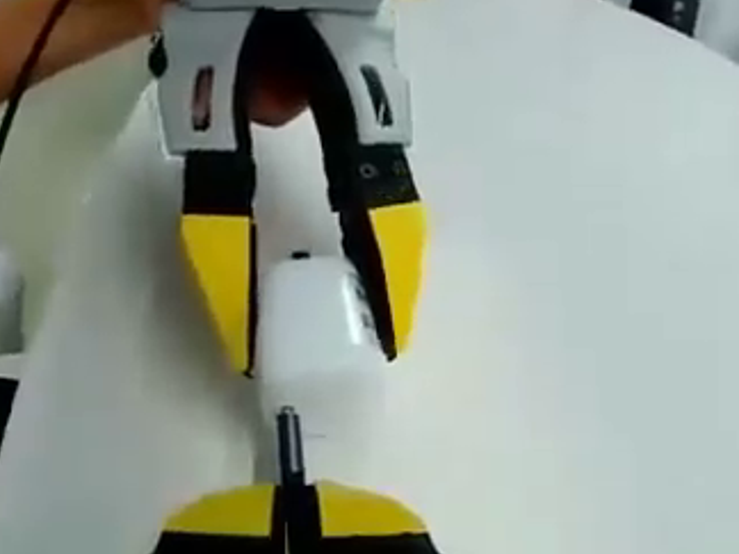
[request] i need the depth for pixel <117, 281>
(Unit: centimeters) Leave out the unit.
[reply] 19.1
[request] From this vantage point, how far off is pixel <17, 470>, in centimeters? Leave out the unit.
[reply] 12.0
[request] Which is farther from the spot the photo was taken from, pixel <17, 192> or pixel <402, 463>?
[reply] pixel <17, 192>
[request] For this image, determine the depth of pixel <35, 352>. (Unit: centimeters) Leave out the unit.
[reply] 15.7
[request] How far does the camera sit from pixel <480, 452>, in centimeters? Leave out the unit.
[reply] 14.5
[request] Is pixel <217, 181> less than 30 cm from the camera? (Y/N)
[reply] Y
